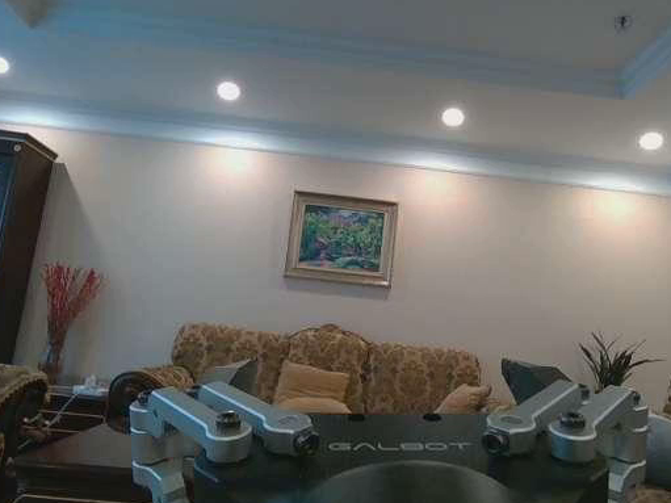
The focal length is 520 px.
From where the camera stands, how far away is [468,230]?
3948 mm

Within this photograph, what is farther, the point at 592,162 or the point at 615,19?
the point at 592,162

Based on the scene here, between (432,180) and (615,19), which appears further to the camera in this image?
(432,180)

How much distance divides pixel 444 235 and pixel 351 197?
0.770 metres

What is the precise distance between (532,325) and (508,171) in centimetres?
121.0

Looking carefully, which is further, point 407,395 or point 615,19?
point 407,395

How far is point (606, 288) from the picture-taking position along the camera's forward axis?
12.785ft

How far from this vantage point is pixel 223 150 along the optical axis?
401.1cm

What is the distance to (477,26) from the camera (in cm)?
273.1

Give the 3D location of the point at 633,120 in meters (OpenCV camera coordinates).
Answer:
(1.985, -0.874, 3.333)

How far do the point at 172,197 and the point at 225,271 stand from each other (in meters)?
0.694

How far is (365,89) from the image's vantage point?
337.2cm

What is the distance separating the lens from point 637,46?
273.1 cm

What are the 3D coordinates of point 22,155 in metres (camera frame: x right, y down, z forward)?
(-2.106, -0.647, 3.548)

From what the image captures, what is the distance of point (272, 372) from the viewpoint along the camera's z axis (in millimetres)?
3408

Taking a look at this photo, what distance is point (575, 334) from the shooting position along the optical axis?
3826mm

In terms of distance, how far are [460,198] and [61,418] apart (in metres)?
3.013

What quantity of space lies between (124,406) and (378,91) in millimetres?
2388

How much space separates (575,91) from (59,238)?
3.661 metres

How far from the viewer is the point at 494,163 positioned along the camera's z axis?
4029 millimetres

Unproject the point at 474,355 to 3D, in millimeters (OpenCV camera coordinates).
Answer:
(955, 713, 3493)
